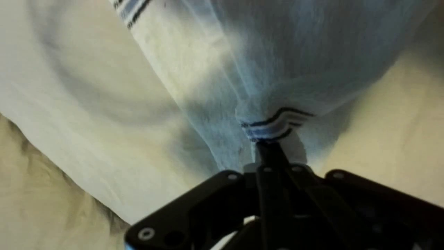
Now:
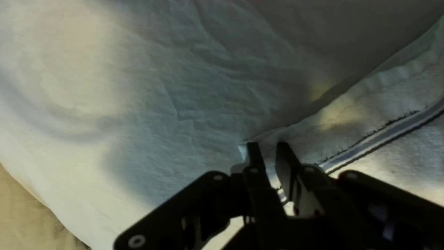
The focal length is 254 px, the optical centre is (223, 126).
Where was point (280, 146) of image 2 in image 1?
on the gripper
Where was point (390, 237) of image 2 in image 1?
on the gripper
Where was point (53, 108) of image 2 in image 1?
out of view
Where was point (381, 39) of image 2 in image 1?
out of view
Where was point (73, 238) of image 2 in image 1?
[6, 119]
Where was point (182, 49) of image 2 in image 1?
out of view
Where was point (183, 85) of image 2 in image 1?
out of view
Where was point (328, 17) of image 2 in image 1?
out of view
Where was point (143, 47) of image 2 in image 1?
out of view
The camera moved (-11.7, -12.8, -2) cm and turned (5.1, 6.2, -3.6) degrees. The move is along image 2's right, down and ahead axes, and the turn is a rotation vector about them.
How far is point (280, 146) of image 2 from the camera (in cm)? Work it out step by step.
Match in image 1: it moves with the camera, so can't triangulate
Depth by eye: about 16.0 cm
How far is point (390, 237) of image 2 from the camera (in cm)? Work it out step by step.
Match in image 1: it moves with the camera, so can't triangulate
Depth by eye: about 10.4 cm
